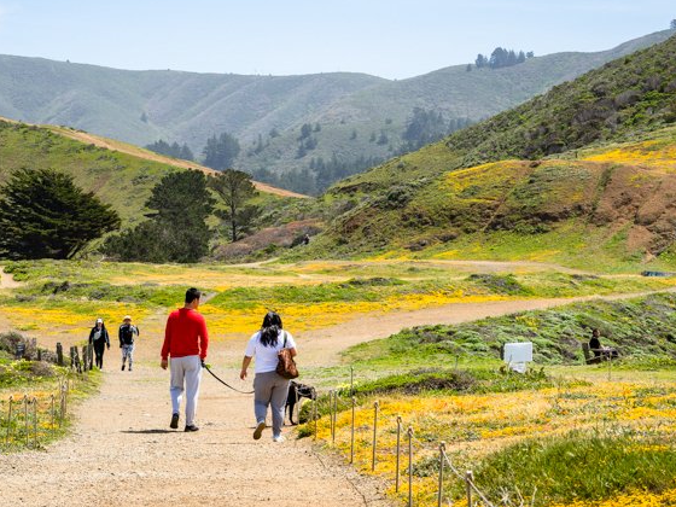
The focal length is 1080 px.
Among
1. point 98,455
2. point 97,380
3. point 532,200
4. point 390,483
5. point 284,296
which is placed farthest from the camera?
point 532,200

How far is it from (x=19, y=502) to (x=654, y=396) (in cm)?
1286

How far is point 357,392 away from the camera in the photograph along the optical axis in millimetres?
22907

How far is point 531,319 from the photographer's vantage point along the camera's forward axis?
38324 mm

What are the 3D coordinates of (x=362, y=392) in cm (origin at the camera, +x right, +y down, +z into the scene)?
(51, 294, 2299)

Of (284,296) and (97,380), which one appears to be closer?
(97,380)

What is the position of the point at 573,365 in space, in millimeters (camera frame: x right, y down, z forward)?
(6860, 3275, 32514)

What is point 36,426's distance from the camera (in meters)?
18.2

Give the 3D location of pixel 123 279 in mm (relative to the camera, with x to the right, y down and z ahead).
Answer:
(-10788, 1310, 53838)

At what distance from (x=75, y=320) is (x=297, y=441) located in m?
27.4

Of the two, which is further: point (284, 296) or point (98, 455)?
point (284, 296)

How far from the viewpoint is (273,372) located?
1647 centimetres

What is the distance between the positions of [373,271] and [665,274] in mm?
15599

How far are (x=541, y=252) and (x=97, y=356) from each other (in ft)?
139

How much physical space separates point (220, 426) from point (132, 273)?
3916cm

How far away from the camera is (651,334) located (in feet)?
129

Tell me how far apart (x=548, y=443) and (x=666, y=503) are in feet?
9.96

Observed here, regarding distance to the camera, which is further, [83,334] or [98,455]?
[83,334]

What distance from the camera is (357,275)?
184 feet

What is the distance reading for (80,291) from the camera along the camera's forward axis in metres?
49.0

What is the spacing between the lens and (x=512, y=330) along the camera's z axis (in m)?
36.7

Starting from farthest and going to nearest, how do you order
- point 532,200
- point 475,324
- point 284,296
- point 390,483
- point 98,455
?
point 532,200 → point 284,296 → point 475,324 → point 98,455 → point 390,483

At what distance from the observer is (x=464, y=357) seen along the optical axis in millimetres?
32432
